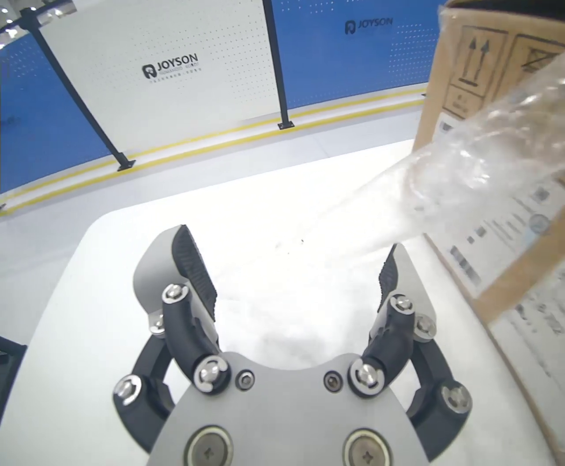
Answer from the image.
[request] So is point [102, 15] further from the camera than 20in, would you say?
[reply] yep
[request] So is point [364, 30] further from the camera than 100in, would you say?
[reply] nope
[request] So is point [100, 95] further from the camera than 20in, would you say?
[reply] yep
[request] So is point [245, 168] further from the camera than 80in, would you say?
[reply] nope
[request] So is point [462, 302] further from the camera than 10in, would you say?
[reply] nope
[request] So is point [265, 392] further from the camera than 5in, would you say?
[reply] nope
